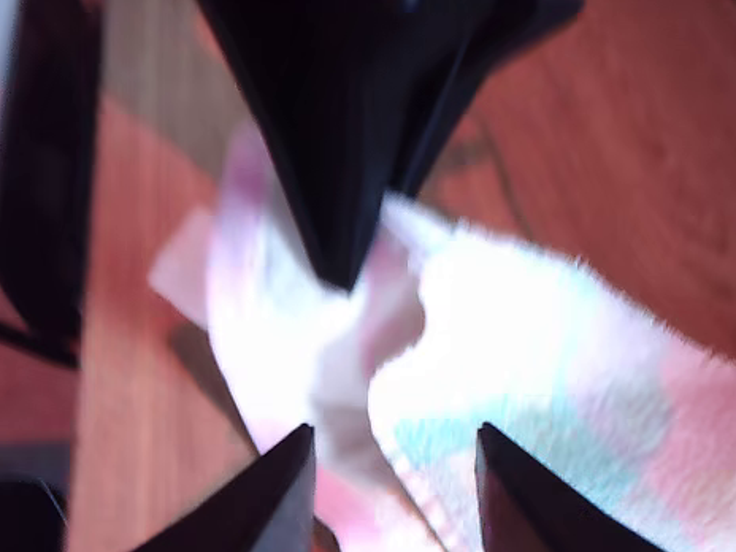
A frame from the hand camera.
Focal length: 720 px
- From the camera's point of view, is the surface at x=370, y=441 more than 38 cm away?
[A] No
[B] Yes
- A
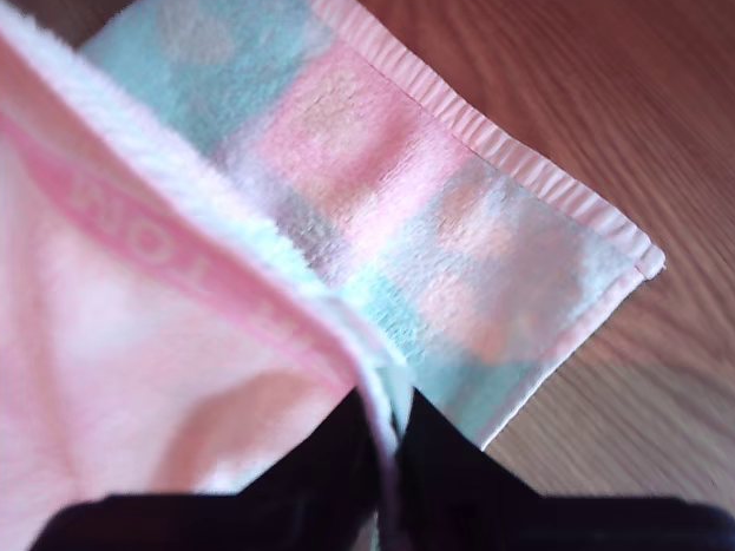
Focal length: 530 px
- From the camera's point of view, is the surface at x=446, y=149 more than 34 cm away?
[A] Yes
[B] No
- B
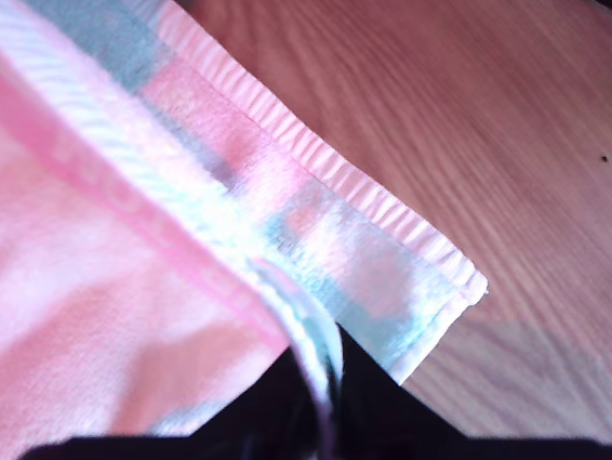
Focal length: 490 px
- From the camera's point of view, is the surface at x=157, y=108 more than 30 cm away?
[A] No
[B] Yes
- A
